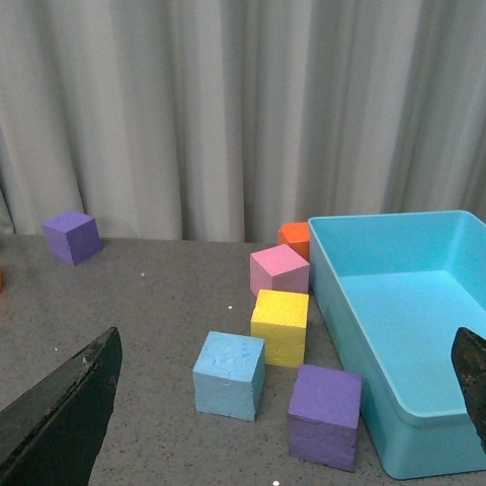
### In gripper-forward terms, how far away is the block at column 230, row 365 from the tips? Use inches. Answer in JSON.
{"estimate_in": 8.0}

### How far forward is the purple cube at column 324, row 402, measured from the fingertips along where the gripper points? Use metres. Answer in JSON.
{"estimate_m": 0.155}

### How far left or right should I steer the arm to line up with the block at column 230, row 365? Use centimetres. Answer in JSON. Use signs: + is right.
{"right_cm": -2.3}

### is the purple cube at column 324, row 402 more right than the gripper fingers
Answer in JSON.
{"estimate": true}

